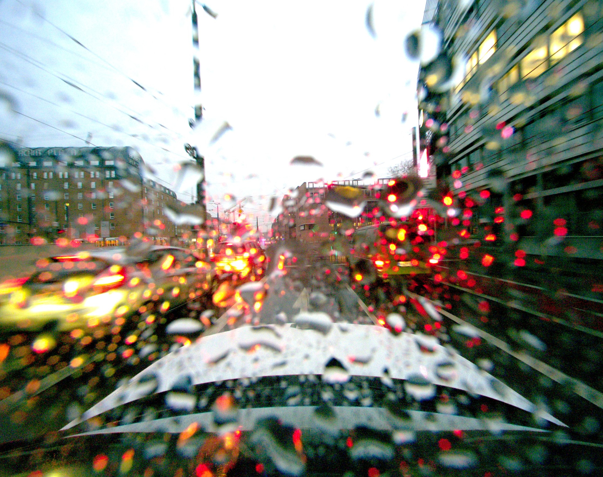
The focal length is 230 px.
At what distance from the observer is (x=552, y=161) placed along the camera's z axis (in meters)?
10.6

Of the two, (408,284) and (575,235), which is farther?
(575,235)

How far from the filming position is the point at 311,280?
7.88m

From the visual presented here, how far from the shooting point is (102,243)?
325 cm

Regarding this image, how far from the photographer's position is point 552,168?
1072 cm

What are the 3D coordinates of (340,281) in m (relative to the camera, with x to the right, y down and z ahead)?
(1.16, 1.48, 7.55)

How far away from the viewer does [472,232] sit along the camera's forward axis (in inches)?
754

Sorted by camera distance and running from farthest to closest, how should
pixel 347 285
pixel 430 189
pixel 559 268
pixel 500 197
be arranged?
pixel 430 189 → pixel 500 197 → pixel 559 268 → pixel 347 285

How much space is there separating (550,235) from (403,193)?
10.7 m

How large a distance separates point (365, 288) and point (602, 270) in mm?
8756

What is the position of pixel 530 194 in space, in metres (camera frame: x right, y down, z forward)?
(12.90, -2.39, 12.92)

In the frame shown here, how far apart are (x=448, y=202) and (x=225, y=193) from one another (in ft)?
63.1

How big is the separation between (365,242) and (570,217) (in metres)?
12.4

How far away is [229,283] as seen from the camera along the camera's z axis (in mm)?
8247

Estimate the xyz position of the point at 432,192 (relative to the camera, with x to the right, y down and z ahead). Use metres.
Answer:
(11.54, -4.04, 20.53)

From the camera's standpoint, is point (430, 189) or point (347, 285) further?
point (430, 189)

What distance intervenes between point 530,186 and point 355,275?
14330 millimetres

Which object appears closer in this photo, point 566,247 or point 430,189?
point 566,247

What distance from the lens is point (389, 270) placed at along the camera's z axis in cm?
613

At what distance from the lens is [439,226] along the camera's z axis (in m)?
20.5

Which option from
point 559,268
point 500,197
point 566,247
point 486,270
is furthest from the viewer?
point 486,270

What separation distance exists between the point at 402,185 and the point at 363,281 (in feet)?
58.4

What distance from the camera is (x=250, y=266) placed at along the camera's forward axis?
28.1 feet
